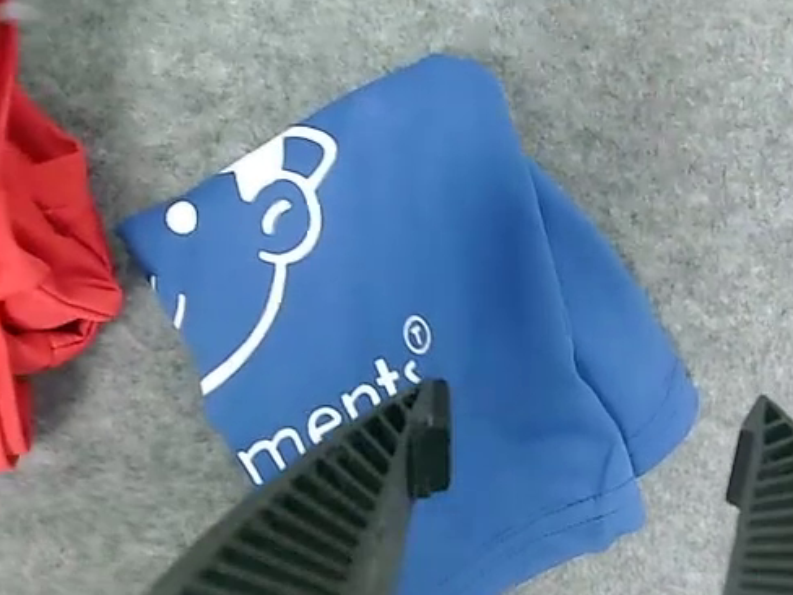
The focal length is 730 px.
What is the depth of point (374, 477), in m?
0.105
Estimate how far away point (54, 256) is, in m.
0.205
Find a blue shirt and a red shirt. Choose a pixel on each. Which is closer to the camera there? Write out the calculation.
Blue shirt: pixel (385, 249), depth ~ 23.3 cm
Red shirt: pixel (43, 286), depth ~ 19.8 cm
Compare the depths: 19.8 < 23.3
Answer: red shirt
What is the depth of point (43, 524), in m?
0.228
